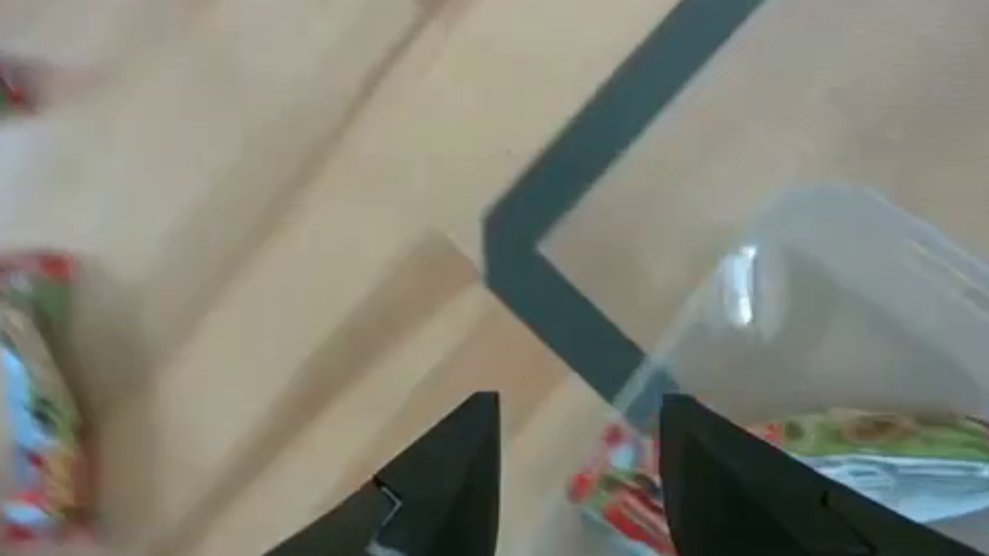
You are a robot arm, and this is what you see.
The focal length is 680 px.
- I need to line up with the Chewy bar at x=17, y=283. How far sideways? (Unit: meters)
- Left by 0.226m.
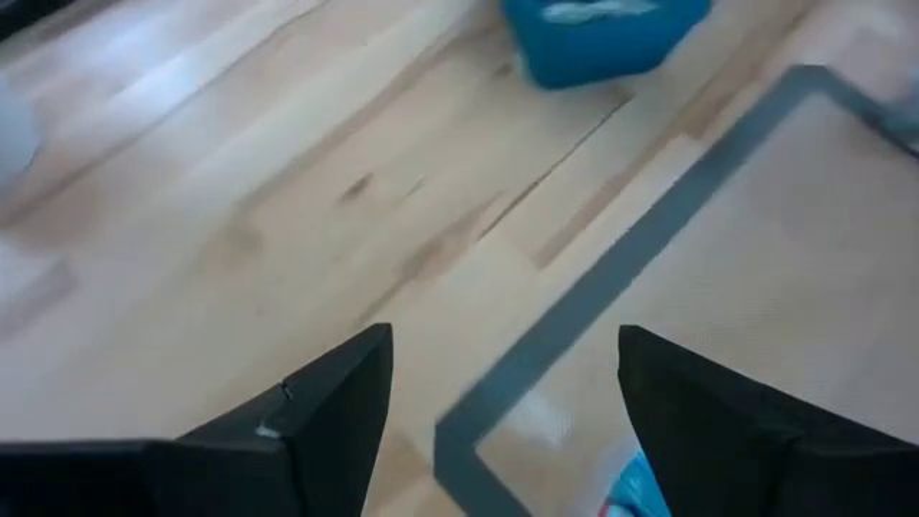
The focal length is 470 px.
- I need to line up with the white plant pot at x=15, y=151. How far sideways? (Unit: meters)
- Left by 0.306m.
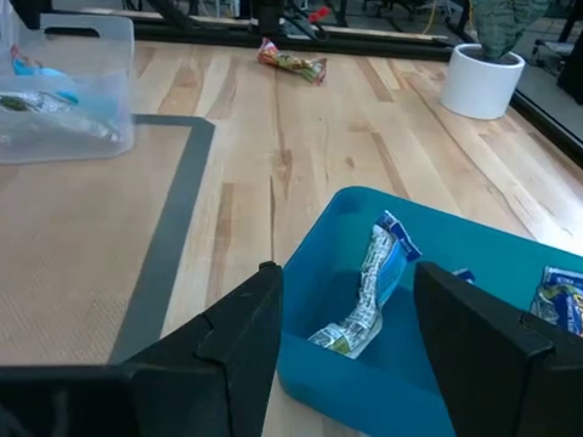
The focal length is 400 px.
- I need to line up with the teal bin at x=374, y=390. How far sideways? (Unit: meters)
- Right by 0.014m.
